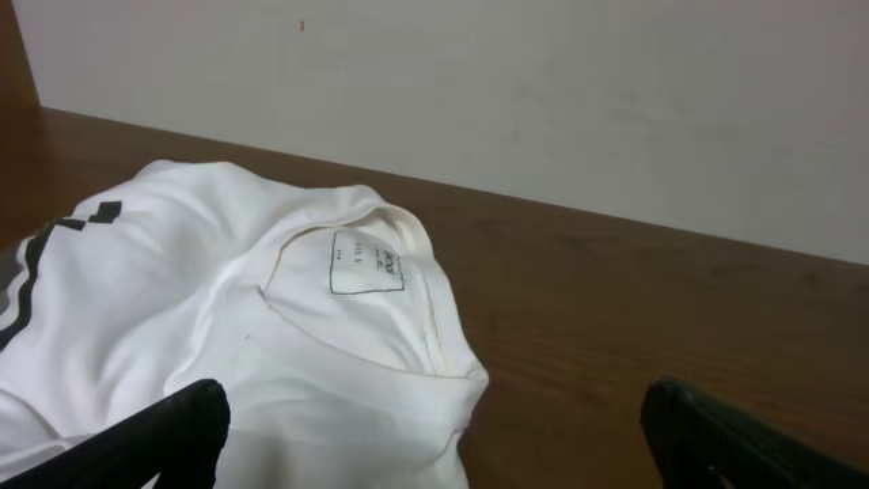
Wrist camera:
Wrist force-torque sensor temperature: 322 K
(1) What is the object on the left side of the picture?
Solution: a white shirt
(2) Would the T-shirt near (204, 326) remain out ahead of the end effector after it moves 200mm forward? Return a boolean.
Solution: false
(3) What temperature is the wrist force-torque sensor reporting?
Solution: 322 K
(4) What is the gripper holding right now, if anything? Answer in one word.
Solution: nothing
(5) From the jaws, how far left or right is the T-shirt near (204, 326)?
Solution: left 110mm
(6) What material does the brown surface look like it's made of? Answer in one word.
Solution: wood
